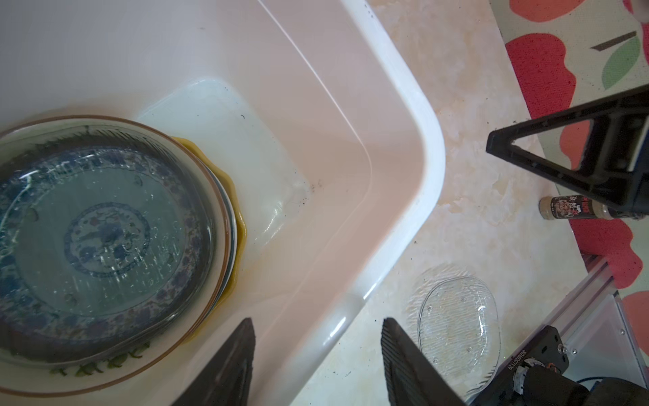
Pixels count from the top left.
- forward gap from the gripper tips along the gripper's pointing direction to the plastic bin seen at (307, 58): 4.7 inches.
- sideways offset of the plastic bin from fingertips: Left 0.3 inches.
